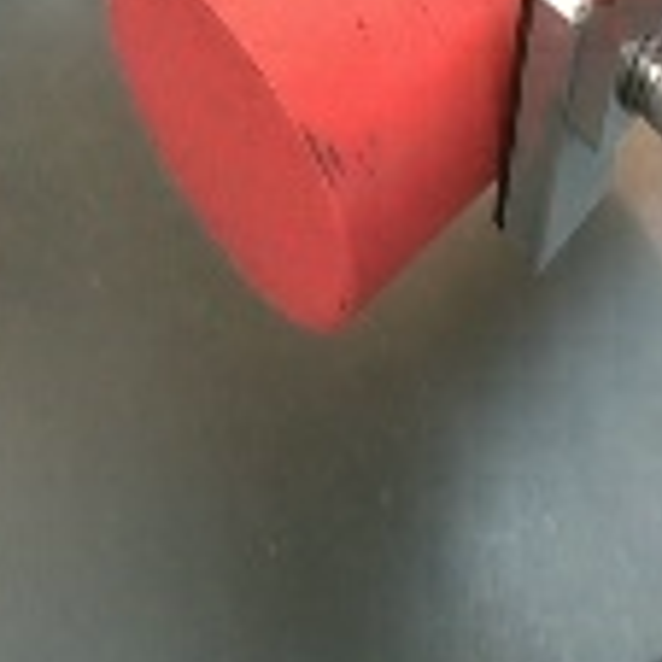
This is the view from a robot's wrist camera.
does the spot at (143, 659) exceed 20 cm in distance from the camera no
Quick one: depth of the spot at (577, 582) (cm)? 18.2 cm
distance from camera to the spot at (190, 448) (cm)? 19.0 cm
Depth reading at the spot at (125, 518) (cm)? 18.4 cm
